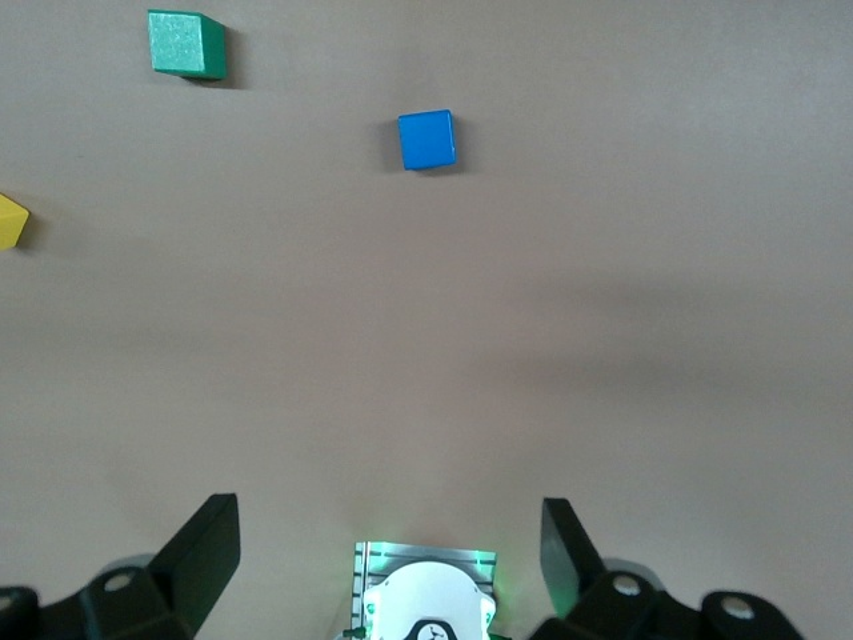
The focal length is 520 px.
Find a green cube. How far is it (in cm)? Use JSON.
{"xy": [185, 42], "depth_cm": 45.8}
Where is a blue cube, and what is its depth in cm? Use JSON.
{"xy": [427, 138], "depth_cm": 48.5}
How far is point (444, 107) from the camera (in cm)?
52.0
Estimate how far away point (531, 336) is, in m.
0.603
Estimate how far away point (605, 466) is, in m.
0.661
